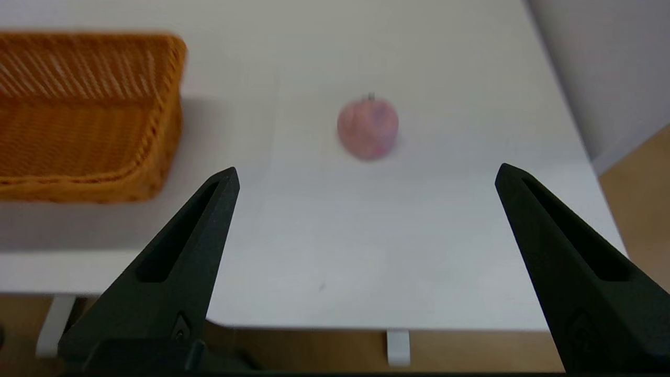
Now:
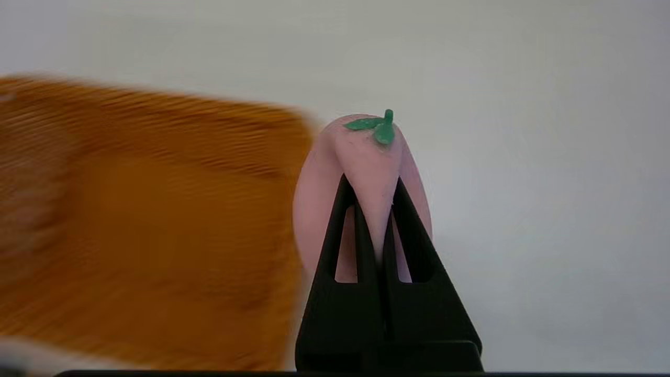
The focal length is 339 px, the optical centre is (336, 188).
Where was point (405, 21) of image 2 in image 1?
[283, 34]
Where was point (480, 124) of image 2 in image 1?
[337, 84]
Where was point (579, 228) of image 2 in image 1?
[415, 137]
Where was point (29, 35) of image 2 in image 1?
out of view
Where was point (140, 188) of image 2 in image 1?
[50, 144]
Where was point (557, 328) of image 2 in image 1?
[409, 203]
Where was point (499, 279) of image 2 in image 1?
[360, 176]
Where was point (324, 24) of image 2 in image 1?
[224, 39]
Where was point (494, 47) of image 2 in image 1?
[344, 44]
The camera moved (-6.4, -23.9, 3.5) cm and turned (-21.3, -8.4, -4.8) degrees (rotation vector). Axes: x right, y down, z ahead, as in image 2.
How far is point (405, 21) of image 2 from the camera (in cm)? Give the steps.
Match in image 1: (283, 34)
Lens distortion: small
Without the rotation = (283, 34) rotated by (21.3, 8.4, 4.8) degrees = (349, -160)
Shift in y = -160 - 21 = -181 px
Pixels from centre = -160 - 188 = -348 px
Depth = (focal length * move down - pixels from centre * move ahead) / shift = (339 * (-23.9) - (-348) * 3.5) / (-181) = (-8102.1 - (-1218)) / (-181) = -6884.1 / (-181) = 38.0 cm
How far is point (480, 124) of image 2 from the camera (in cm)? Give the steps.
Match in image 1: (337, 84)
Lens distortion: small
Without the rotation = (337, 84) rotated by (21.3, 8.4, 4.8) degrees = (410, -80)
Shift in y = -80 - 124 = -204 px
Pixels from centre = -80 - 188 = -268 px
Depth = (focal length * move down - pixels from centre * move ahead) / shift = (339 * (-23.9) - (-268) * 3.5) / (-204) = (-8102.1 - (-938)) / (-204) = -7164.1 / (-204) = 35.1 cm
